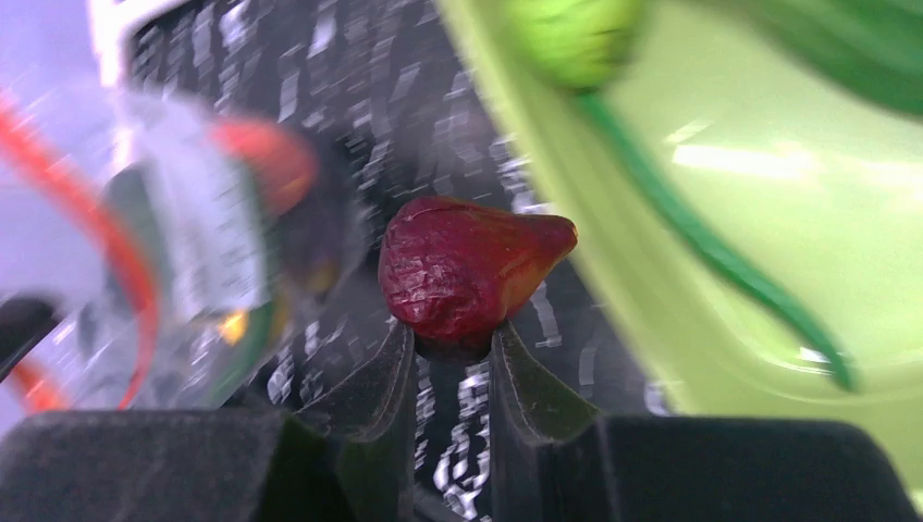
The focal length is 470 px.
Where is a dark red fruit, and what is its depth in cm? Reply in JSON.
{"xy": [462, 266], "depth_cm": 12.4}
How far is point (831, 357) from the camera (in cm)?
22.8
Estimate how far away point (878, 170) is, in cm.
21.8
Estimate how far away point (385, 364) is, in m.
0.10
